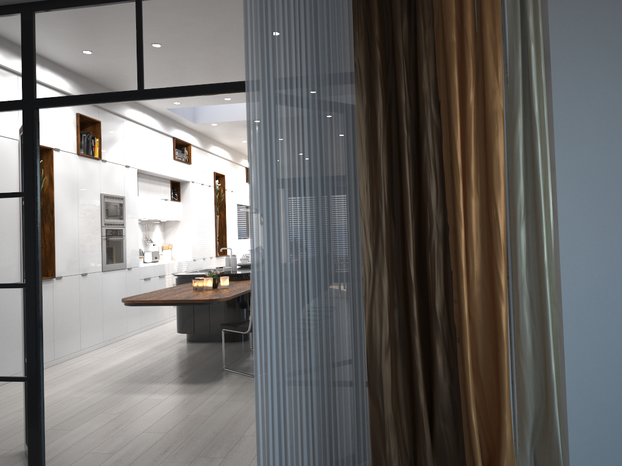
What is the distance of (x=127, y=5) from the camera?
9.72ft

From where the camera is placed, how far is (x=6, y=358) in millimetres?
3034

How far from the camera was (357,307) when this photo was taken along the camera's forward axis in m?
2.43

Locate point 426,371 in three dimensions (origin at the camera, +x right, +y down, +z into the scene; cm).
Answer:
(50, 66, 234)

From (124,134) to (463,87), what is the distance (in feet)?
20.4

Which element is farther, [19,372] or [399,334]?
[19,372]

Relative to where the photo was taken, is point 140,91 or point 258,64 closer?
point 258,64

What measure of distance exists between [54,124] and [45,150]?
1.05 feet

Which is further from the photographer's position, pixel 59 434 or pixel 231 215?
pixel 231 215

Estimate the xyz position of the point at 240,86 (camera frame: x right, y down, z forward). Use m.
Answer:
(-0.37, -0.70, 2.83)

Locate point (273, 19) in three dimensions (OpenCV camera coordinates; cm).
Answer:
(-18, -95, 257)

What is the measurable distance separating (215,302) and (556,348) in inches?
128

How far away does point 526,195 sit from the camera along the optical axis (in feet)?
7.55

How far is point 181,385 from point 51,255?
225cm

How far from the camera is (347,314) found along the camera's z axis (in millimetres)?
2436

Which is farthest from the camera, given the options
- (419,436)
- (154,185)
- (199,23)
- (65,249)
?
(154,185)

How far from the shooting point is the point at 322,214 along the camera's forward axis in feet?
8.19

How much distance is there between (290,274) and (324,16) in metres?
1.21

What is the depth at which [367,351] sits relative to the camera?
2.24 metres

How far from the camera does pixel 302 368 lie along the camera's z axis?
8.08 ft

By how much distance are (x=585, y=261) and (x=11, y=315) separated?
9.78ft

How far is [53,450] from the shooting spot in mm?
3458

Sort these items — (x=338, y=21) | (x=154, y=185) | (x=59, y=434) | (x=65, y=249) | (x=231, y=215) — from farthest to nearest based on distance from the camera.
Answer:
(x=231, y=215)
(x=154, y=185)
(x=65, y=249)
(x=59, y=434)
(x=338, y=21)
